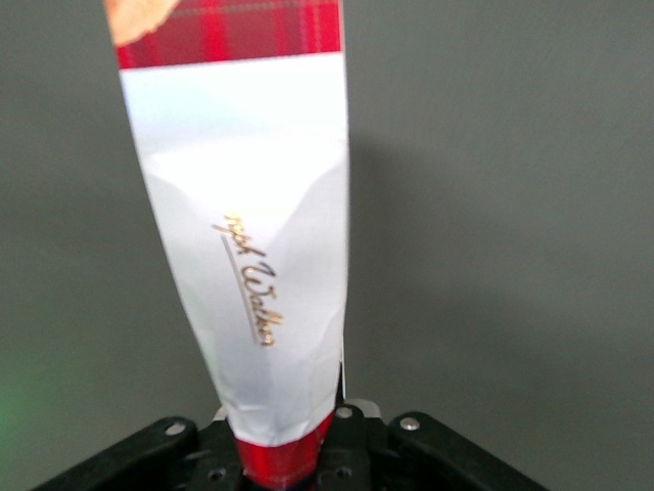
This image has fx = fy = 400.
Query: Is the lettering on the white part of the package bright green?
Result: No, it's gold-brown.
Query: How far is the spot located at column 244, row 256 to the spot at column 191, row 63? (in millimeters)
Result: About 30 mm
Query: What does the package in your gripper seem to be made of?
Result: It seems to be made of thin printed card or a similar stiff packaging material.
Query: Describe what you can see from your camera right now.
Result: A white package with a red plaid section at the top and a red end at the bottom is held at the black gripper. Gold script lettering runs along its white side. Behind it is a plain grey surface with a soft shadow to the right.
